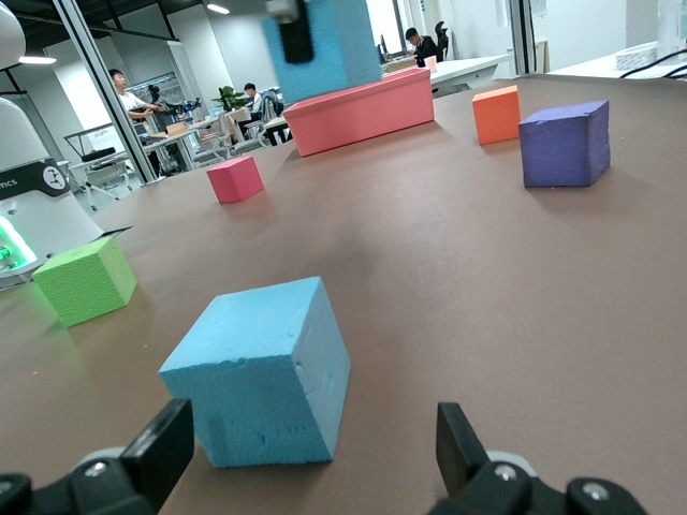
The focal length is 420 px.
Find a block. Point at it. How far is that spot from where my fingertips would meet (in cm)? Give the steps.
Where the fingertips would meet: pixel (318, 410), depth ≈ 16.4 cm
Block: pixel (261, 365), depth ≈ 15.9 cm
Forward = object depth − fingertip depth = 15.9 − 16.4 = -0.5 cm
Right of the fingertips ≈ -2.2 cm
Down from the fingertips ≈ -1.9 cm
Distance = √(forward² + right² + down²) = √((-0.5)² + (-2.2)² + (-1.9)²) = 2.9 cm
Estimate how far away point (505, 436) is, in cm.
16.4
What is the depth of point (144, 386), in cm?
26.7
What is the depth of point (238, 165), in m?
0.679
